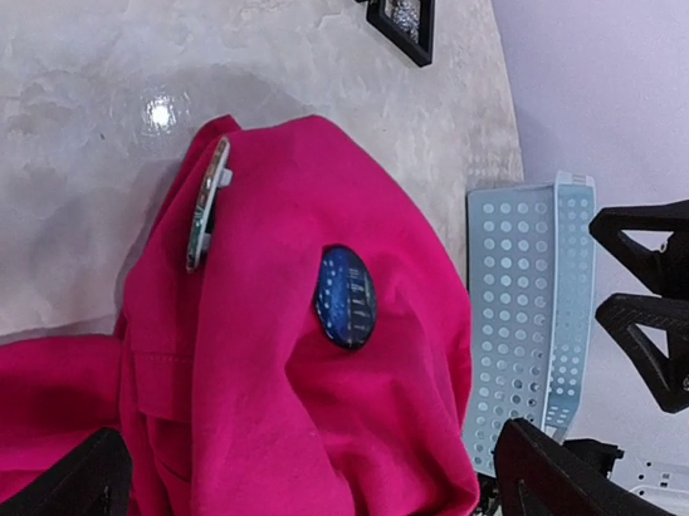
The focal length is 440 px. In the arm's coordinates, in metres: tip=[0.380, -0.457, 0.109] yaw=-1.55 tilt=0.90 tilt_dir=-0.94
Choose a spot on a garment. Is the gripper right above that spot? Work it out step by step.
Garment: at (279, 408)
Where the gripper would land: (251, 430)
Error right in the picture ~ 0.008 m
Error up in the picture ~ 0.005 m
Picture right, in the arm's axes = (cos(yaw), sin(yaw)) = (cos(-1.55), sin(-1.55)) = (0.021, -1.000)
Picture up, in the arm's axes = (-sin(yaw), cos(yaw)) = (1.000, 0.021)
Move = error right * picture right + error up * picture up = 0.008 * (0.021, -1.000) + 0.005 * (1.000, 0.021) = (0.005, -0.008) m
New position = tip + move = (0.380, -0.457) + (0.005, -0.008) = (0.385, -0.465) m
Distance to move = sqrt(0.005**2 + (-0.008)**2) = 0.009 m
Lined up (within 0.02 m)? 0.009 < 0.02, so yes
